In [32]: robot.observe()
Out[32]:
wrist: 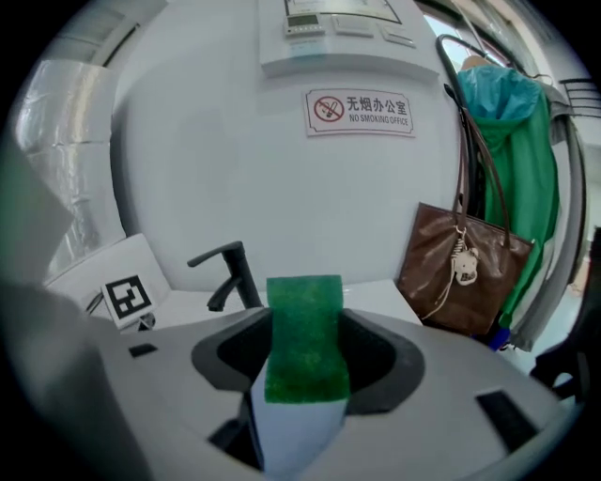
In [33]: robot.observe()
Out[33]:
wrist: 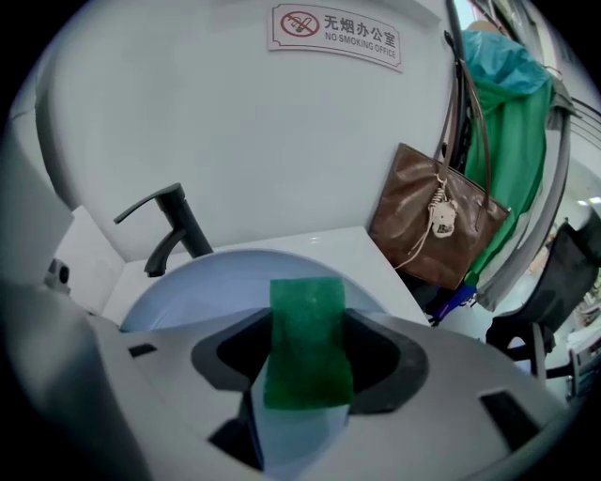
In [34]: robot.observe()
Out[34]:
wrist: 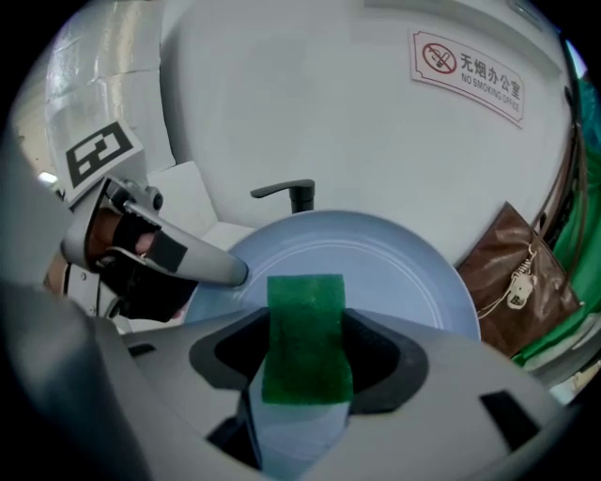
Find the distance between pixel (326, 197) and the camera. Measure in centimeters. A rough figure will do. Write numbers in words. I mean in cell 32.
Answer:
thirty-one centimetres
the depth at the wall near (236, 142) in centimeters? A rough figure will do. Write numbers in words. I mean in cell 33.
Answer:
twenty-one centimetres
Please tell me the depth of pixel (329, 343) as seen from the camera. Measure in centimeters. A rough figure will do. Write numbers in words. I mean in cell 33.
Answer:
nine centimetres
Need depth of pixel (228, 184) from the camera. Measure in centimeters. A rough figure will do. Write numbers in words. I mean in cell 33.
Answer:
twenty-five centimetres
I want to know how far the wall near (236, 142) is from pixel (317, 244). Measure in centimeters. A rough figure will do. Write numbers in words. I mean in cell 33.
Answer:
twenty-six centimetres
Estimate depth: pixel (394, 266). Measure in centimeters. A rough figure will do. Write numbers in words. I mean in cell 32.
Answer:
thirty-five centimetres
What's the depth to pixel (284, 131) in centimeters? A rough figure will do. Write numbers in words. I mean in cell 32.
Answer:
twenty-six centimetres
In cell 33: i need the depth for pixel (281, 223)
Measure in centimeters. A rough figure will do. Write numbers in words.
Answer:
thirty-three centimetres
